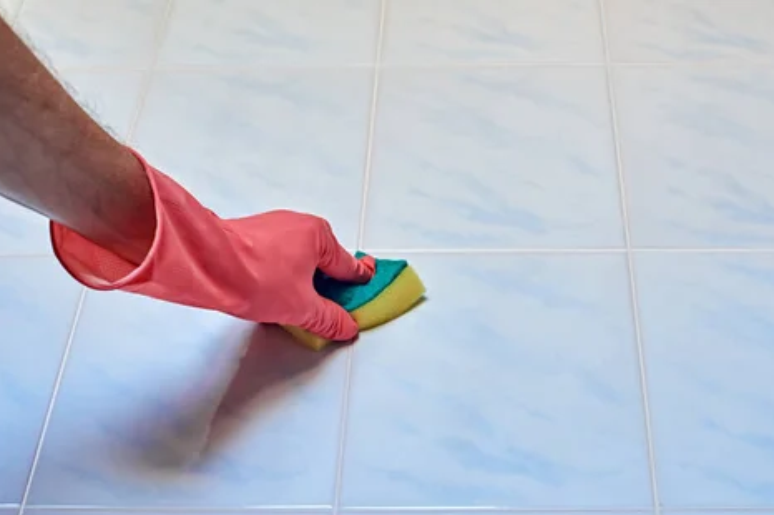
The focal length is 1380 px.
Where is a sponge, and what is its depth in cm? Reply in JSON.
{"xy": [367, 298], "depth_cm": 101.7}
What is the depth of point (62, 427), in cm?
99.2
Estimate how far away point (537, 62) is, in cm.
116.1
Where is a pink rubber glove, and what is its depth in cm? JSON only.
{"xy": [226, 261], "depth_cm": 89.2}
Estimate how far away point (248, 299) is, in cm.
92.0
